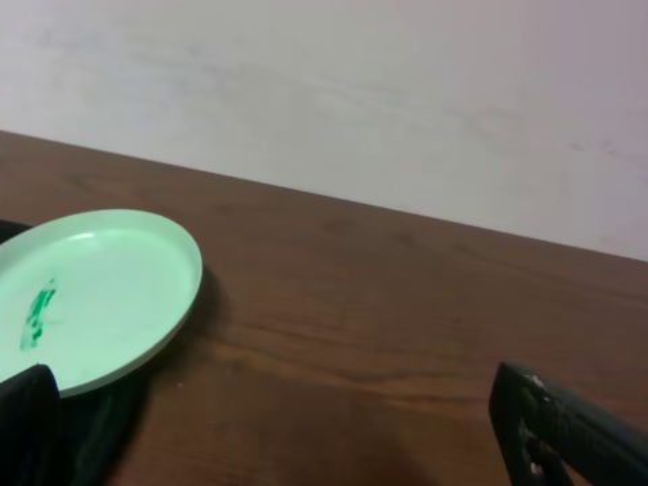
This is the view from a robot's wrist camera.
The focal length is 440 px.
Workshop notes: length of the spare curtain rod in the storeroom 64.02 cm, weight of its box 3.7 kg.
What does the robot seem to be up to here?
It seems to be handling or moving a plate at a table, though the exact task isn't clear.

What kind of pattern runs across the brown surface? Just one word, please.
Woodgrain

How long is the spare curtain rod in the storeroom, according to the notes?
The spare curtain rod is 64.02 cm long.

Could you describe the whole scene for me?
A pale mint-green plate with a darker green mark sits at the left, over something dark, on a brown wooden-looking table. Behind the table is a plain whitish wall. Dark gripper fingers poke in at the lower left and lower right corners.

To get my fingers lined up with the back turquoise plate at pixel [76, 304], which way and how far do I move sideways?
Left: 14.3 centimetres.

